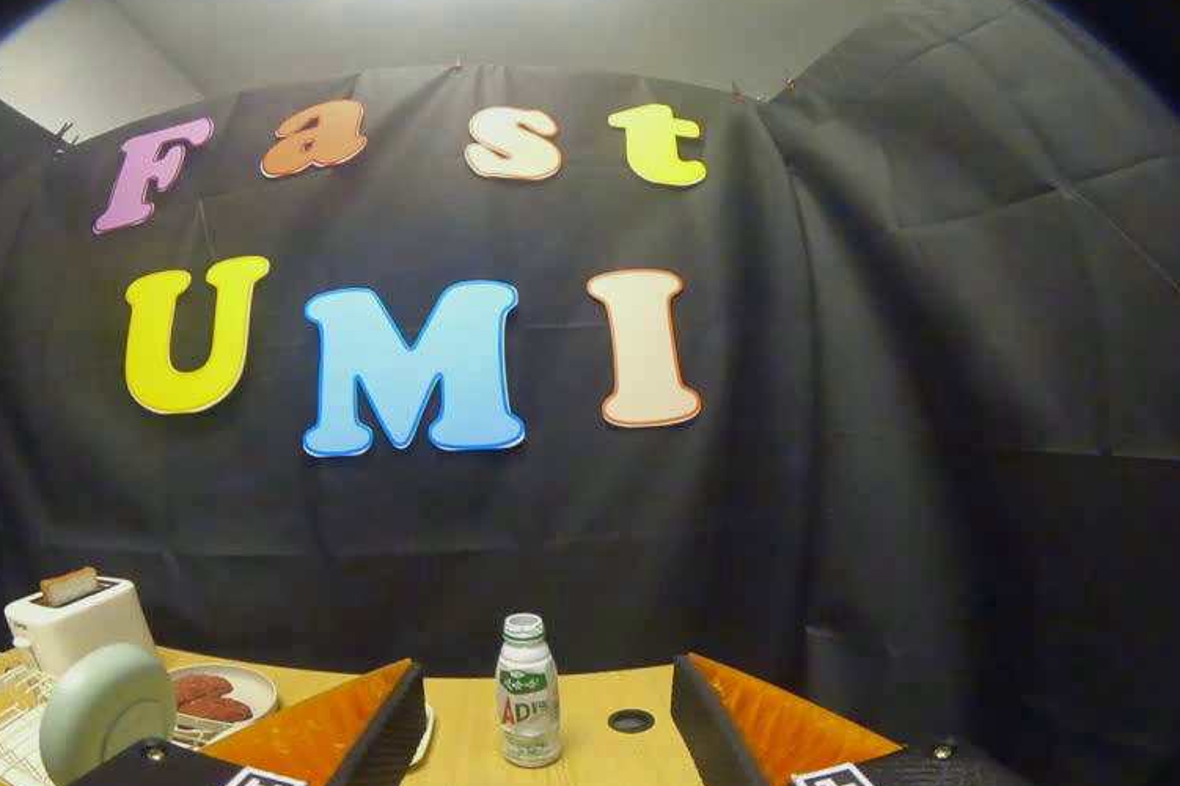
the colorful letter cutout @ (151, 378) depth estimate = 669 millimeters
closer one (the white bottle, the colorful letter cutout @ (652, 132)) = The white bottle
